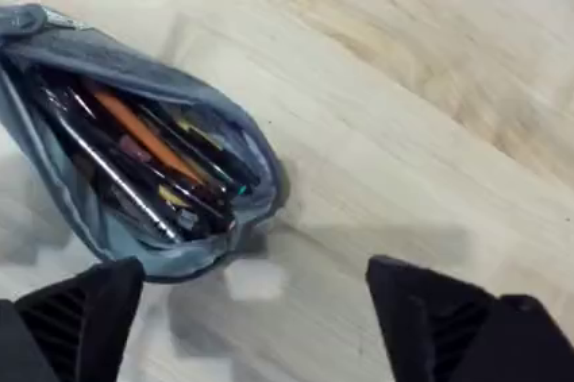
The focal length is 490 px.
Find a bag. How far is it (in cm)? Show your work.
Location: (22, 35)
Edges: (37, 169), (184, 73)
Span in the image = √((184 - 37)² + (169 - 73)²) = 176 px
Physical span ≈ 10.2 cm
Distance = focal length · physical span / span in the image = 490 · 10.2 / 176 = 28.4 cm
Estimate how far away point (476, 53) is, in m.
0.36
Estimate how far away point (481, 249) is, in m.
0.37
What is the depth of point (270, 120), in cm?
36.5
